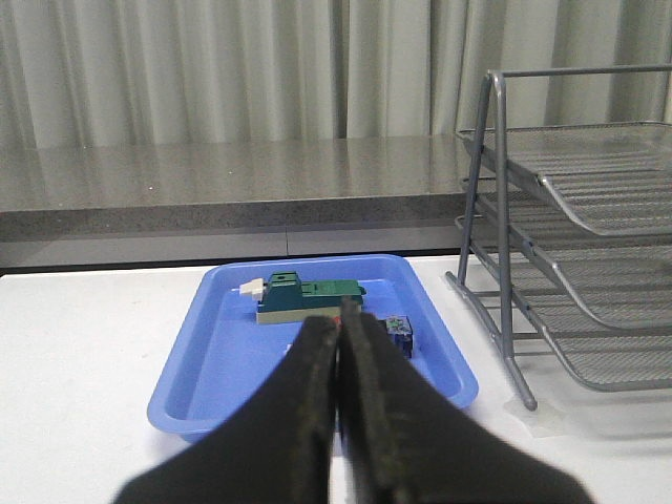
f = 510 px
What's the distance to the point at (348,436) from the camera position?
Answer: 9.6 cm
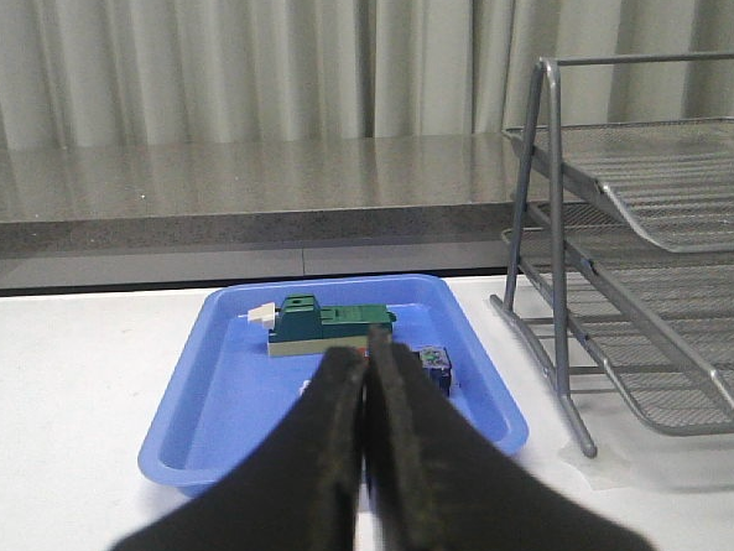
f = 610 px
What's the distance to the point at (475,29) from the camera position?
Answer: 122.3 cm
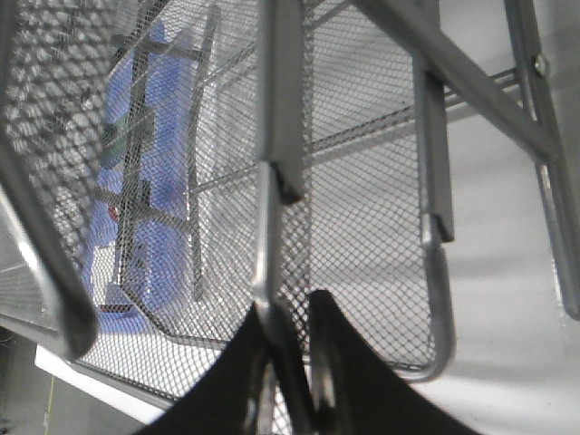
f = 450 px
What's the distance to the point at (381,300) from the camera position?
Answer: 23.2 cm
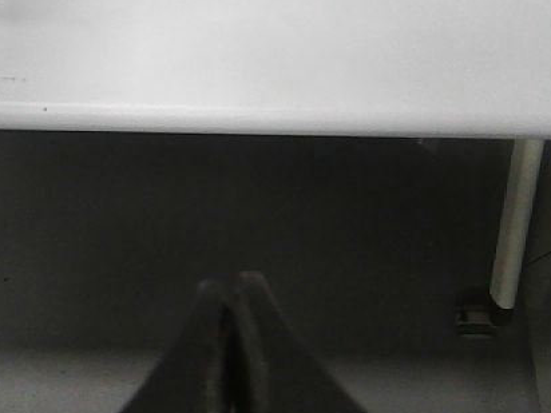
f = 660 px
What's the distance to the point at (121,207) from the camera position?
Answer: 114.3 cm
